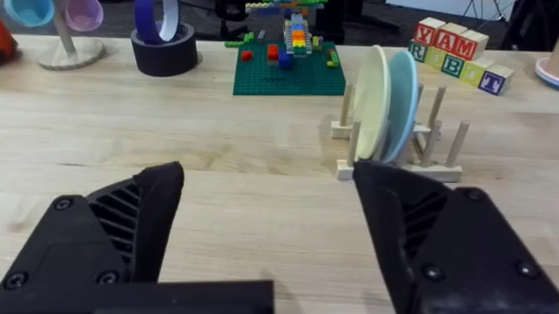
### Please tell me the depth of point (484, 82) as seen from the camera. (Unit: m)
0.534

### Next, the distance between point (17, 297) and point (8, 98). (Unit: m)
0.506

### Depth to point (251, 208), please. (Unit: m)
0.370

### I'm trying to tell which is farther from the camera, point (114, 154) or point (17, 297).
point (114, 154)

